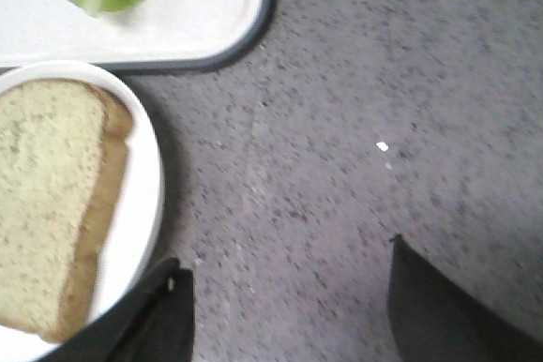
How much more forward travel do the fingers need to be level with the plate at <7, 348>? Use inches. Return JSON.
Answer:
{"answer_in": 3.8}
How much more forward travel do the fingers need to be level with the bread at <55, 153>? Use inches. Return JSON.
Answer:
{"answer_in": 5.8}
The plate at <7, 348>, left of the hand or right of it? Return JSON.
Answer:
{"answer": "left"}
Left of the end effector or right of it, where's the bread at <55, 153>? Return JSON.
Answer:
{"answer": "left"}
